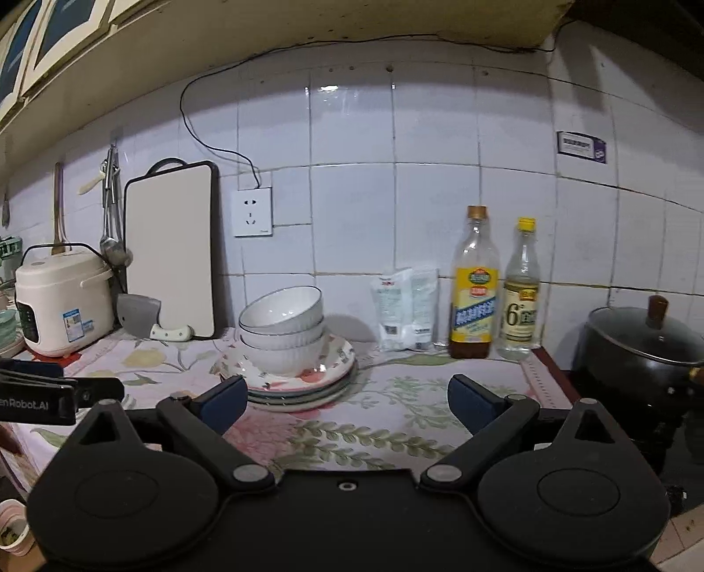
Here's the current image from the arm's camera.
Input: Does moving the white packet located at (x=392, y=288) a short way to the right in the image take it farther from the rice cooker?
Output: Yes.
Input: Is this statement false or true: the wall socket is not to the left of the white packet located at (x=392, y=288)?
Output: False.
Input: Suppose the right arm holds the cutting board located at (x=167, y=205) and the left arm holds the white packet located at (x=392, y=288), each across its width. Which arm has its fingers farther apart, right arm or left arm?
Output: Right arm.
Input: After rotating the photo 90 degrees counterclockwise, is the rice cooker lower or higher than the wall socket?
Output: Lower.
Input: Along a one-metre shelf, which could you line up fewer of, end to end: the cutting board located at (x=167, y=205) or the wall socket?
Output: The cutting board.
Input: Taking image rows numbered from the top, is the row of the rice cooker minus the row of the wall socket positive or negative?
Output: Positive.
